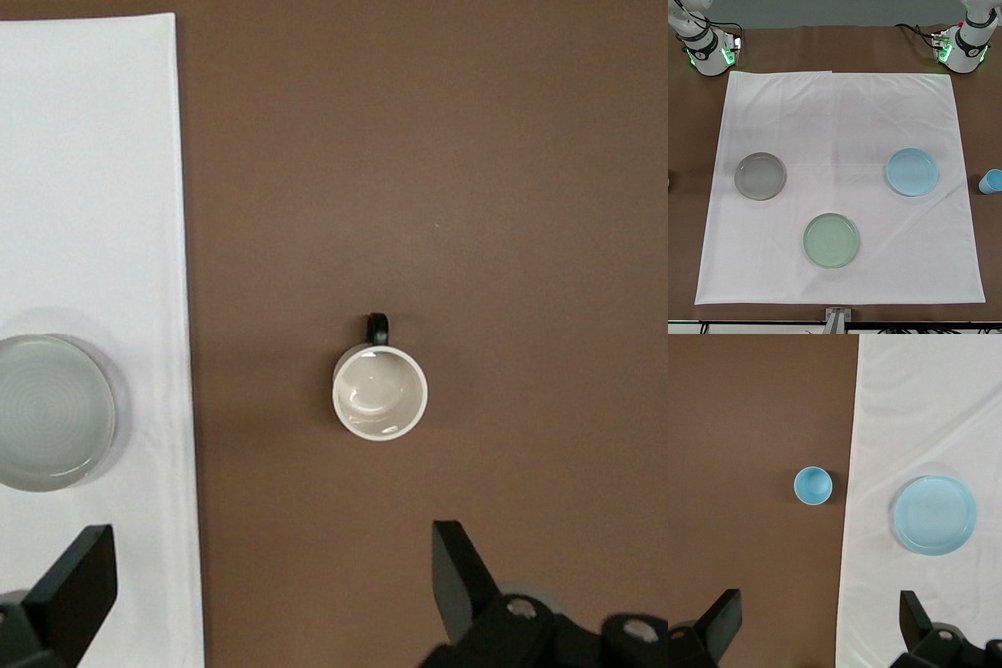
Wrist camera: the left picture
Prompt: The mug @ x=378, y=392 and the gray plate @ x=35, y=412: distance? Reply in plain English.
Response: About 395 millimeters, straight-line.

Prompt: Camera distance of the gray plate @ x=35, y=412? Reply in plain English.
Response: The camera is 603 millimeters from the gray plate @ x=35, y=412.

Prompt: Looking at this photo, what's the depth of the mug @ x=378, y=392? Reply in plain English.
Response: About 619 millimeters from the camera.

